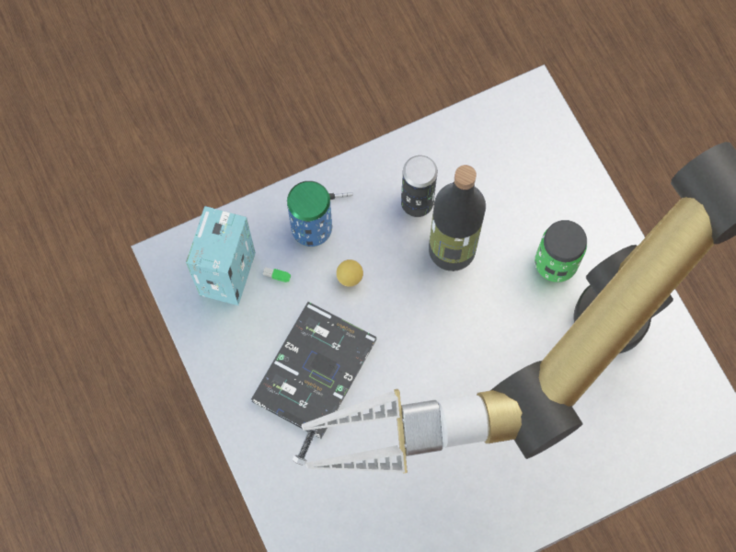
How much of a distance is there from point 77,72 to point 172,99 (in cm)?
23.7

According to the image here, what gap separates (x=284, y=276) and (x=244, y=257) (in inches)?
3.48

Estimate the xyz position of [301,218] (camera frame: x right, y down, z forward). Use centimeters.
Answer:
(-10.0, -8.7, 193.8)

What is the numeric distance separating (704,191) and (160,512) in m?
1.515

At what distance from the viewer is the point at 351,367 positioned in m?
1.971

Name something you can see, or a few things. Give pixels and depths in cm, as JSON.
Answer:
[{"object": "can", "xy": [310, 212], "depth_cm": 193.9}, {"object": "box", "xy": [221, 256], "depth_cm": 187.7}]

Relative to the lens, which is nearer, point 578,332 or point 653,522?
point 578,332

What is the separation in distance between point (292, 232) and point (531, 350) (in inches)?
16.52

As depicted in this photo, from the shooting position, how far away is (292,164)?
2.944m

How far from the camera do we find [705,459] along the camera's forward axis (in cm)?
194.2

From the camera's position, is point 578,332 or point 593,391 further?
point 593,391

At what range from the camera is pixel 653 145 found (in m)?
2.957

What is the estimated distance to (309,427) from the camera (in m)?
1.605

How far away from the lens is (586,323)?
1.633 m

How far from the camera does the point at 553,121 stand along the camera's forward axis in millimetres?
2120

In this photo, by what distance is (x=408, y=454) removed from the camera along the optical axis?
1.635 metres

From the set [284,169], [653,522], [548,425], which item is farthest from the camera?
[284,169]

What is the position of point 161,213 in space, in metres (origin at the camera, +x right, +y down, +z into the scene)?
(-0.466, -0.140, 2.906)
